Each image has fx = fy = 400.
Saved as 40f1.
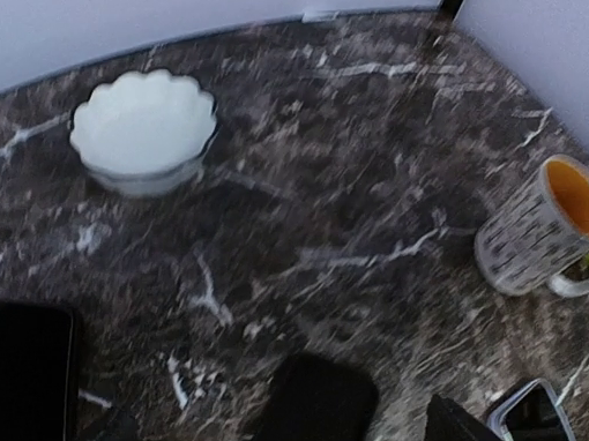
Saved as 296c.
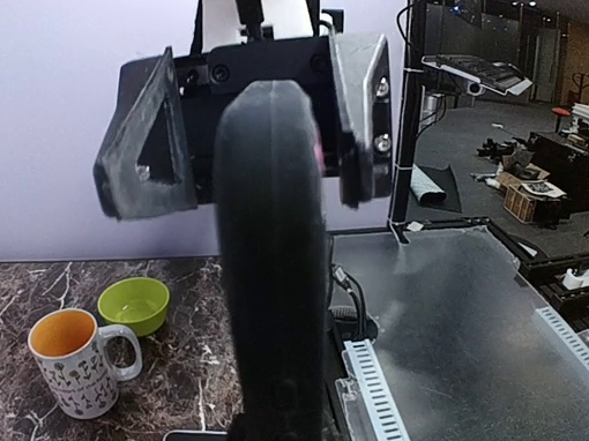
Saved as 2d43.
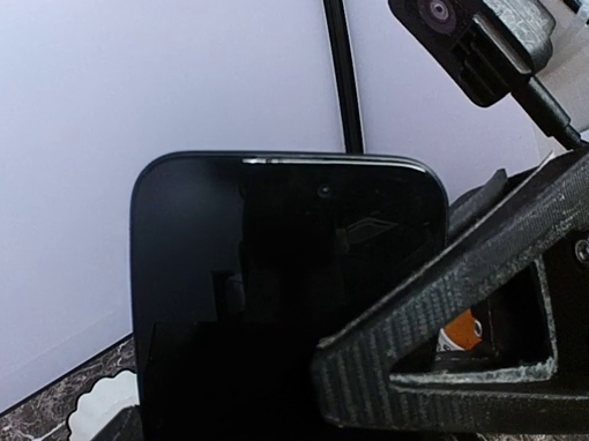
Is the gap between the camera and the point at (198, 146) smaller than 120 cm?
Yes.

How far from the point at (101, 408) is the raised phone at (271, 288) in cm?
44.3 cm.

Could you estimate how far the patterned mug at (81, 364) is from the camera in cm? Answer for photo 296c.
36.9 cm.

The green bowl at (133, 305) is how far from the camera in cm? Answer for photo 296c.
59.0 cm.

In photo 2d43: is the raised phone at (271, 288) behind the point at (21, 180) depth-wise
No.

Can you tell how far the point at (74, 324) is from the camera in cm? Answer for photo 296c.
41.7 cm.

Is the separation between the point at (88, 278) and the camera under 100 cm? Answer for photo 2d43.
Yes.

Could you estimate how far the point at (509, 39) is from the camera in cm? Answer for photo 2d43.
8.8 cm.

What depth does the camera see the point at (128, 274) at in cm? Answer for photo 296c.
70.0 cm.

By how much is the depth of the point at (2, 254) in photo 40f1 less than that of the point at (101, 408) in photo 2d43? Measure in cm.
12.1 cm.

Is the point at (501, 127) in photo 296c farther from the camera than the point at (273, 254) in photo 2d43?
Yes.

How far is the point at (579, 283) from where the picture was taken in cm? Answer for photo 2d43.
7.4 cm.

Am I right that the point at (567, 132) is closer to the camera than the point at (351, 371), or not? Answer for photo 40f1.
No.

